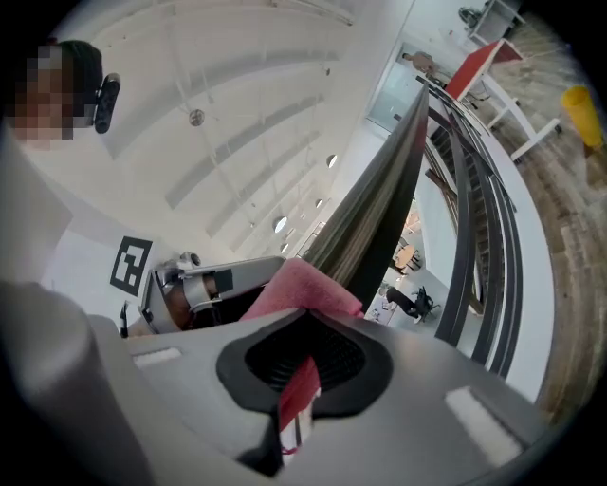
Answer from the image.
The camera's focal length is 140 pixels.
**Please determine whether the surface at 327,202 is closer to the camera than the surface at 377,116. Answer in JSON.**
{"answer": false}

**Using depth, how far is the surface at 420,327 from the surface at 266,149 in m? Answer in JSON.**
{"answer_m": 5.67}

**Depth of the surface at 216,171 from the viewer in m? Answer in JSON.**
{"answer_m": 2.35}

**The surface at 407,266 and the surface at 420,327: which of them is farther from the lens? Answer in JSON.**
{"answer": "surface at 407,266"}

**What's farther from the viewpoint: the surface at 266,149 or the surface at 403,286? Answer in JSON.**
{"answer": "surface at 403,286"}

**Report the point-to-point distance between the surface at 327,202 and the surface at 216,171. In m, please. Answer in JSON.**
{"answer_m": 5.62}

